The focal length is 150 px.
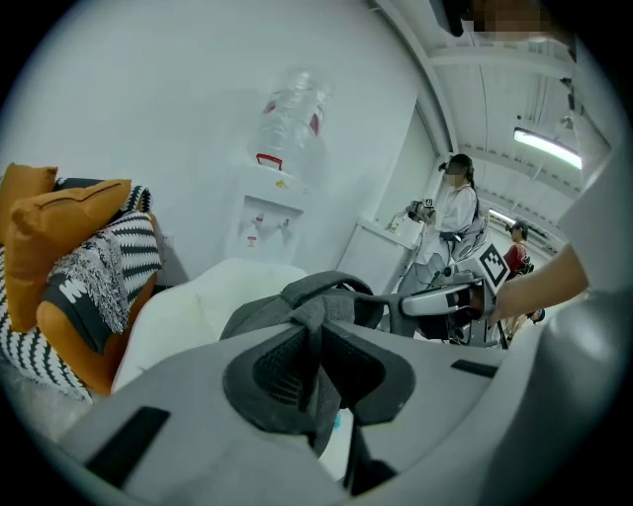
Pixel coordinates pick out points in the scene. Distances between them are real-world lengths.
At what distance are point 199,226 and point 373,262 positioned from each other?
48.59 inches

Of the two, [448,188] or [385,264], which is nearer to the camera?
[385,264]

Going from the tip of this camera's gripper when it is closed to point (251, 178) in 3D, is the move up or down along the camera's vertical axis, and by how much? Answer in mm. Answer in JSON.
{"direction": "up", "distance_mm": 291}

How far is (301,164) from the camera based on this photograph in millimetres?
598

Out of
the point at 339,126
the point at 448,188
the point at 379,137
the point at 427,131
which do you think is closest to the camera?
the point at 339,126

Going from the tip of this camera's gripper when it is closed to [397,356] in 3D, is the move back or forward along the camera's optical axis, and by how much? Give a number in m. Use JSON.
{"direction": "back", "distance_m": 0.053}

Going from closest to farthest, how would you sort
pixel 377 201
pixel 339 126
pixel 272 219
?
pixel 272 219
pixel 339 126
pixel 377 201

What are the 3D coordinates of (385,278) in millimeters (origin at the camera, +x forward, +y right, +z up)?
(1105, 557, -227)

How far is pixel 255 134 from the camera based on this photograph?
47.6 cm

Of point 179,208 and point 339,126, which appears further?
point 339,126

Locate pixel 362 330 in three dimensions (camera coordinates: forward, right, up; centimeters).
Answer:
(8.8, 3.1, -5.3)

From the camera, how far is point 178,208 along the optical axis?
57.7cm

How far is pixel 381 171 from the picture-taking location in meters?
1.215

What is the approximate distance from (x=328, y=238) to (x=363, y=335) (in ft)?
3.763

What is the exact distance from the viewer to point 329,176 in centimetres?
96.2

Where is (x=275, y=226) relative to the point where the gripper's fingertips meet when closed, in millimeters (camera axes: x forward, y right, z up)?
(492, -171, 148)

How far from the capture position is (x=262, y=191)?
0.487 m

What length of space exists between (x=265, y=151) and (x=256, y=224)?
0.947 feet

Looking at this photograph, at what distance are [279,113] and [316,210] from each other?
0.659 meters

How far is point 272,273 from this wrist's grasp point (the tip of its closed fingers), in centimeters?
46.1

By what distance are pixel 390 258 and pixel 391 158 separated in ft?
3.176

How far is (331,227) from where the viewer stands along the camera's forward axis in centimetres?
118.3

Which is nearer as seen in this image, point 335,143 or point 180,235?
point 180,235

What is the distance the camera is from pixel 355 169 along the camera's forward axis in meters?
1.052

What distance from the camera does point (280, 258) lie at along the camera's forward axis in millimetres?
690

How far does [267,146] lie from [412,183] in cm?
226.8

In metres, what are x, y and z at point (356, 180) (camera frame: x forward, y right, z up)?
(1.103, 0.333, 0.554)
